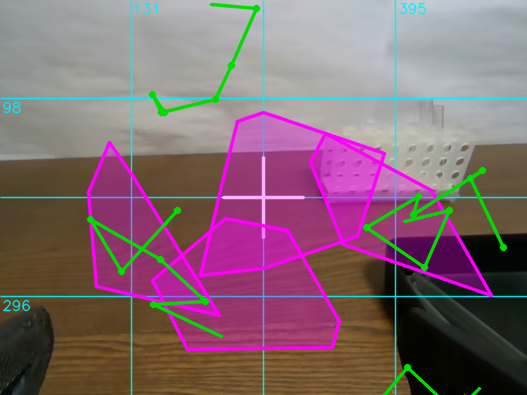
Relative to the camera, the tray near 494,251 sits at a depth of thirty-eight centimetres.
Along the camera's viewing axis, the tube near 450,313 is thirty-four centimetres out.
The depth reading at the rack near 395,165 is forty-eight centimetres.
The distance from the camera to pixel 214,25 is fifty-three centimetres.
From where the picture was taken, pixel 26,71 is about fifty-two centimetres away.
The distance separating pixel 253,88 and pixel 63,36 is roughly thirty centimetres.
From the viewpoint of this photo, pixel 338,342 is thirty-one centimetres away.
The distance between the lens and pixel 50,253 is thirty-eight centimetres.
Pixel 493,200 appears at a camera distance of fifty-three centimetres.
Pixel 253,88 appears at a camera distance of fifty-nine centimetres.
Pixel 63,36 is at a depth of fifty centimetres.
